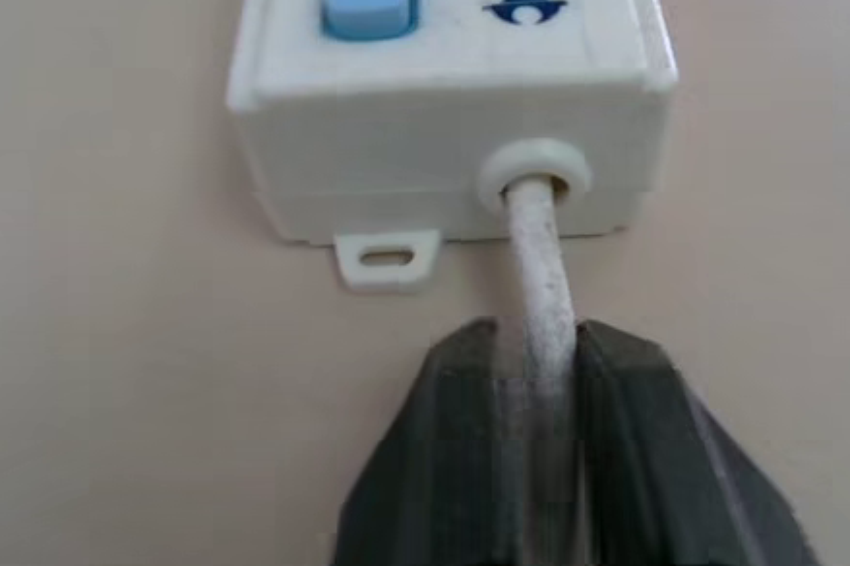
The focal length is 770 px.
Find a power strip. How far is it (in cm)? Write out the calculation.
Pixel: (454, 33)
Endpoints: (235, 55), (670, 55)
Apparent size = 670 - 235 = 435 px
Real size ≈ 5.9 cm
Depth = focal length × real size / apparent size = 770 × 5.9 / 435 = 10.4 cm
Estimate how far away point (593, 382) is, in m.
0.08
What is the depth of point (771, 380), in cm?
11.4
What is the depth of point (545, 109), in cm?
10.2
